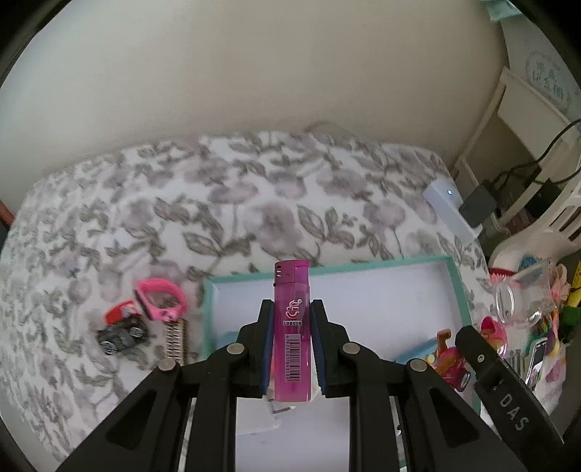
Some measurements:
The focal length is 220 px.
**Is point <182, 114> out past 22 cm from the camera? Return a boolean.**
True

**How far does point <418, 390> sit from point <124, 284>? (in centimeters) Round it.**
32

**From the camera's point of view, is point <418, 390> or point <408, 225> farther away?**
point <408, 225>

